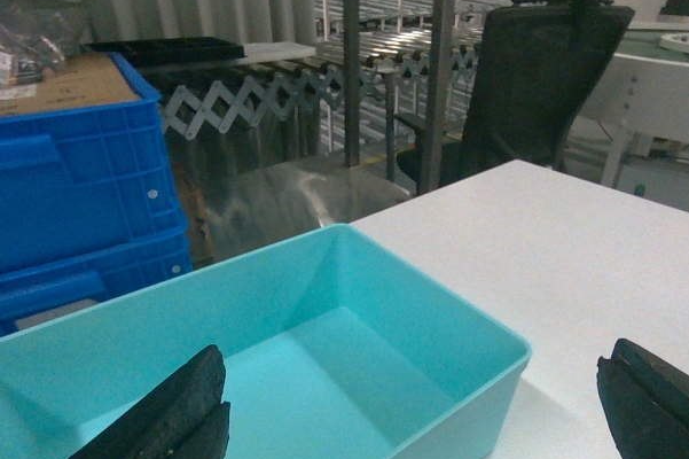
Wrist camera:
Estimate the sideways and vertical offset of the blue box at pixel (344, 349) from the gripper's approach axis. 4.1 cm left and 24.7 cm down.
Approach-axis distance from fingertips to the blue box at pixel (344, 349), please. 26.4 cm.
